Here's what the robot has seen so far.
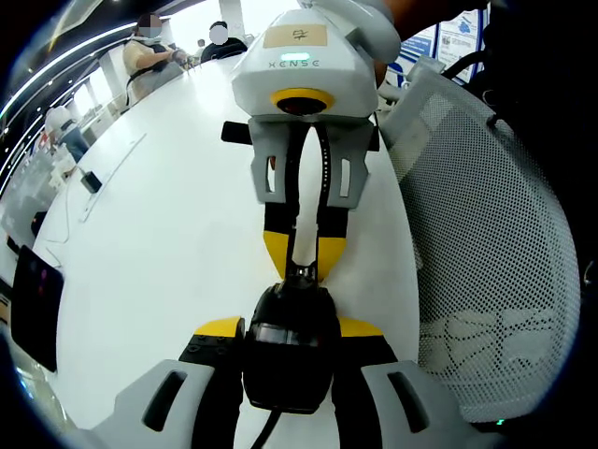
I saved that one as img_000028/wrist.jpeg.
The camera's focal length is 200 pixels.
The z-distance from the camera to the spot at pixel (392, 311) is 0.161m.
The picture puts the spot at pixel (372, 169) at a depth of 0.259m.
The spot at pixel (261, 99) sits 0.076m from the camera.
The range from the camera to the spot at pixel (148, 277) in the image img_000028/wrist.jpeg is 0.186m.
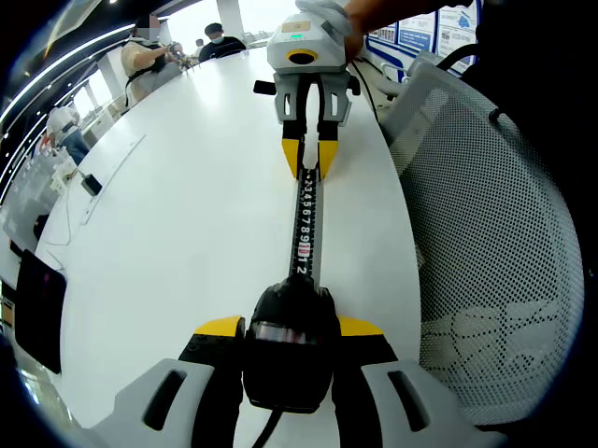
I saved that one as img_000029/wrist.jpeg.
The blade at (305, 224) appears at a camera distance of 0.209m.
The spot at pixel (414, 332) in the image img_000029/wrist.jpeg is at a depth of 0.144m.
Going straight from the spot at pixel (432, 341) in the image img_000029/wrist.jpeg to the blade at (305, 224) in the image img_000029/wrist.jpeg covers 0.190m.
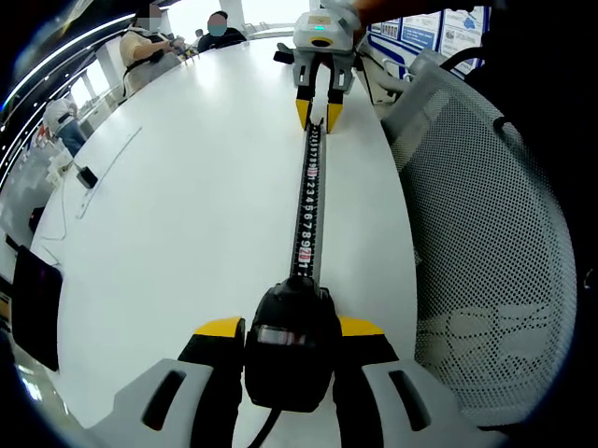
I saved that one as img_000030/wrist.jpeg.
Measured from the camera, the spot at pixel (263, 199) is 0.227m away.
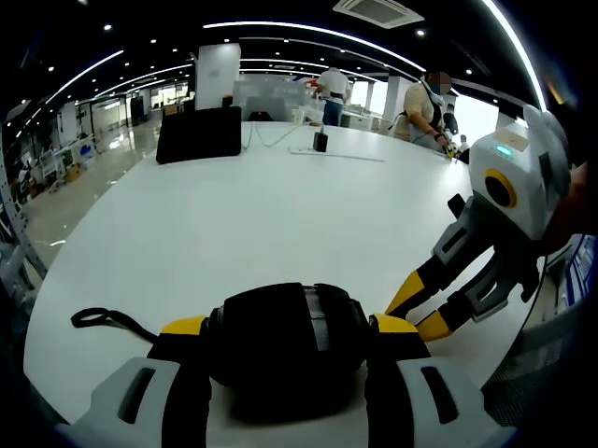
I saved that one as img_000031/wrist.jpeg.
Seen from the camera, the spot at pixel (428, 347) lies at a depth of 0.133m.
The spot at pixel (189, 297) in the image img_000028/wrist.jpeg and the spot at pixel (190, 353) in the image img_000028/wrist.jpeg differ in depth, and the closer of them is the spot at pixel (190, 353) in the image img_000028/wrist.jpeg.
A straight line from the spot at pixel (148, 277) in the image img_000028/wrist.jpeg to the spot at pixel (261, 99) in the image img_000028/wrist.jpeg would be 0.228m long.
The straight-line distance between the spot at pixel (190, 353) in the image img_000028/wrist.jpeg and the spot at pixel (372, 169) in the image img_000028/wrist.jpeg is 0.285m.
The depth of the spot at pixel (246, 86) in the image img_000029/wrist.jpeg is 0.487m.
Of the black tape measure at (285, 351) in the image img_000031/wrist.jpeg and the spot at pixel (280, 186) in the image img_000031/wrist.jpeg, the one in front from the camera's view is the black tape measure at (285, 351) in the image img_000031/wrist.jpeg.
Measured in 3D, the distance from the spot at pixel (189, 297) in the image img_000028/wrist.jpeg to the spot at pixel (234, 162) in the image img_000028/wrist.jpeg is 0.202m.
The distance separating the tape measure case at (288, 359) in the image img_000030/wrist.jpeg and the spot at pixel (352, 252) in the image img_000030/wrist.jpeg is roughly 0.136m.
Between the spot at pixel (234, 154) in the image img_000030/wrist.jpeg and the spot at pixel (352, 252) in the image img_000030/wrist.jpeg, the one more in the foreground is the spot at pixel (352, 252) in the image img_000030/wrist.jpeg.
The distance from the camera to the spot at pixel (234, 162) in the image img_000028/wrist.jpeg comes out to 0.281m.
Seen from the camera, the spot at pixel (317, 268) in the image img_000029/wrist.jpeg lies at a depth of 0.184m.
